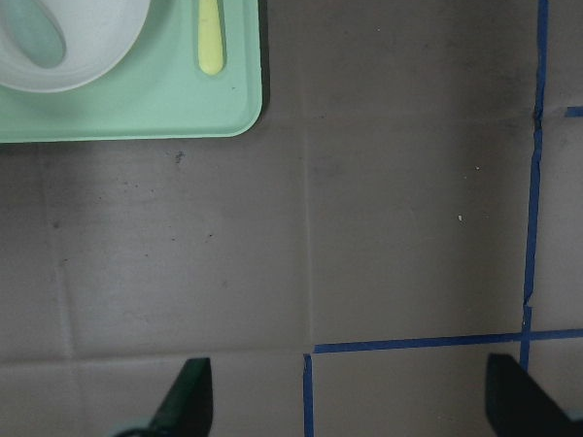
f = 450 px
Point to a plate. It may not be in the frame, in which case answer 'unknown'.
<98, 30>
